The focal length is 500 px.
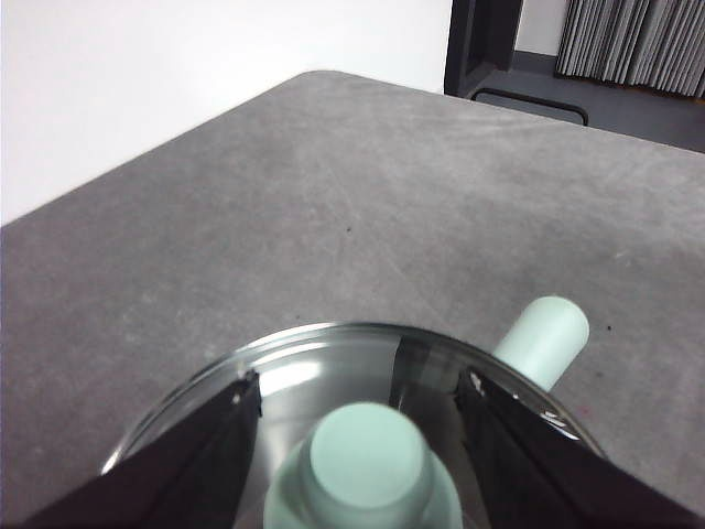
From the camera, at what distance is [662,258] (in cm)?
47.4

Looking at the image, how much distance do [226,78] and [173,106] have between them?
99 mm

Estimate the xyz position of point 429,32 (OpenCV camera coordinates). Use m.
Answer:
(0.168, -0.574, 1.239)

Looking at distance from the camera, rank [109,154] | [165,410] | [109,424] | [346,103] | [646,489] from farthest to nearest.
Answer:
[346,103] > [109,154] > [109,424] > [165,410] > [646,489]

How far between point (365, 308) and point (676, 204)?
378 millimetres

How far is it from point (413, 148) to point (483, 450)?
0.570 meters

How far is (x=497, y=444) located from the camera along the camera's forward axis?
0.095m

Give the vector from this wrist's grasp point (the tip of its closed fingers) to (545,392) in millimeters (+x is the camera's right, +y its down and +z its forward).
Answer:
(66, 17, 59)

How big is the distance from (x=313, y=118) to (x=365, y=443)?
63.9 cm

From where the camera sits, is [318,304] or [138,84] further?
[138,84]

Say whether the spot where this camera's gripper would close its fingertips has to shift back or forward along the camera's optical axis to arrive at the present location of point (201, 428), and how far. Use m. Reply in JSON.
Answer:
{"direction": "back", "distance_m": 0.031}

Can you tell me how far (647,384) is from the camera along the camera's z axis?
362mm

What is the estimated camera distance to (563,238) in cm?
49.5

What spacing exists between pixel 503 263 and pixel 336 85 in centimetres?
47.4

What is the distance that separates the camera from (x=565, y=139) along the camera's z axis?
663 millimetres

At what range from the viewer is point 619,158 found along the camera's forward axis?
627mm

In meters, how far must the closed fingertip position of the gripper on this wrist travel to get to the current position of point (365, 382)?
0.076

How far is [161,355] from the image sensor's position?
0.371 m

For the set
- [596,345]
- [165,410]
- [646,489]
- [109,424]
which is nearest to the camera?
[646,489]

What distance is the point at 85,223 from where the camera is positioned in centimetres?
49.7

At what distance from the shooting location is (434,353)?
0.199m

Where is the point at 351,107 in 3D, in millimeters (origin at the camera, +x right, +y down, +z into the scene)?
(-13, -231, 732)

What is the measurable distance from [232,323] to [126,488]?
0.330m

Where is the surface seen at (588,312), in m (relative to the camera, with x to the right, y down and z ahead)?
(0.189, 0.039, 0.417)

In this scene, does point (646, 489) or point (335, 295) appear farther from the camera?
point (335, 295)

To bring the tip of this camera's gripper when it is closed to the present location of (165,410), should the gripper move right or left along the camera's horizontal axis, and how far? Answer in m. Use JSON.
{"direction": "left", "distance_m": 0.068}

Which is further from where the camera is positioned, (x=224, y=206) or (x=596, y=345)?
(x=224, y=206)
